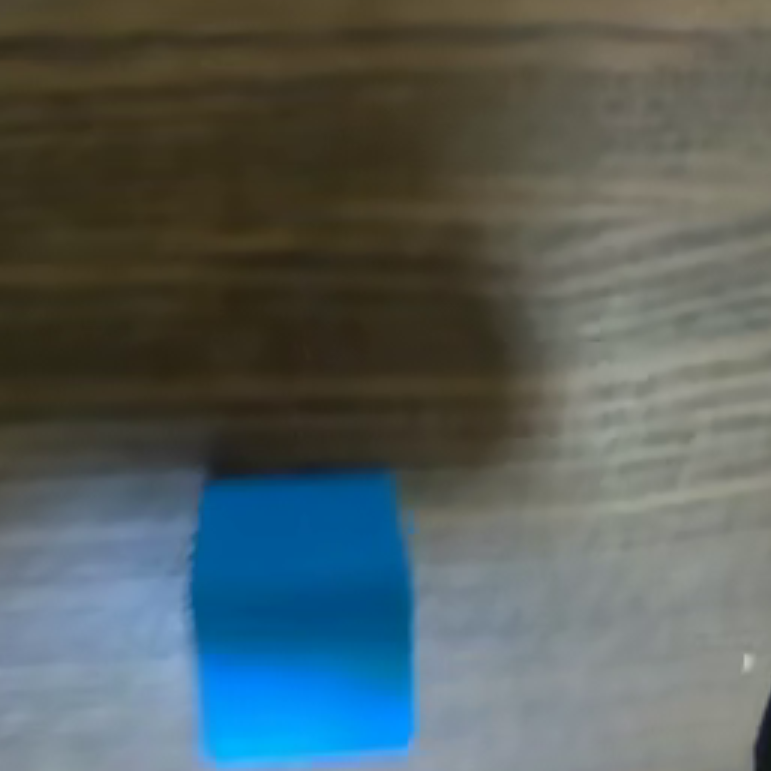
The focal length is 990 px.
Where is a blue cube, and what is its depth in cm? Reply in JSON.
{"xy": [304, 610], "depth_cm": 11.1}
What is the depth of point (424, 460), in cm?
13.5
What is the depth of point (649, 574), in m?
0.143
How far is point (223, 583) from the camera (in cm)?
11.1
